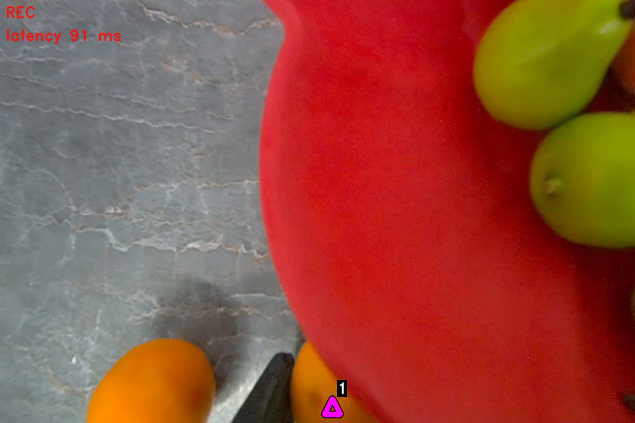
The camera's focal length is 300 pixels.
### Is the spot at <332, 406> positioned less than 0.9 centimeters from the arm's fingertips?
No.

